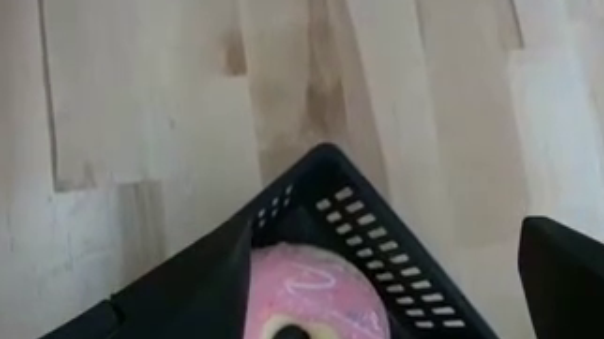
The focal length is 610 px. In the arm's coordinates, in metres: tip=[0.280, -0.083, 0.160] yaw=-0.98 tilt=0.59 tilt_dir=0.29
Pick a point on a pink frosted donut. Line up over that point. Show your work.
Pink frosted donut: at (310, 291)
Spot straight below the gripper: (301, 264)
Offset right in the image ≈ 0.004 m
Offset up in the image ≈ -0.010 m
Image right, in the arm's axes = (cos(yaw), sin(yaw)) = (cos(-0.98), sin(-0.98)) = (0.557, -0.830)
Image up, in the arm's axes = (-sin(yaw), cos(yaw)) = (0.830, 0.557)
Move = offset right × image right + offset up × image up = 0.004 × (0.557, -0.830) + (-0.010) × (0.830, 0.557) = (-0.006, -0.009) m
New position = tip + move = (0.280, -0.083) + (-0.006, -0.009) = (0.274, -0.092) m
Distance to move = √((-0.006)² + (-0.009)²) = 0.011 m
Lined up to begin with (within 0.02 m)? 0.011 < 0.02, so yes
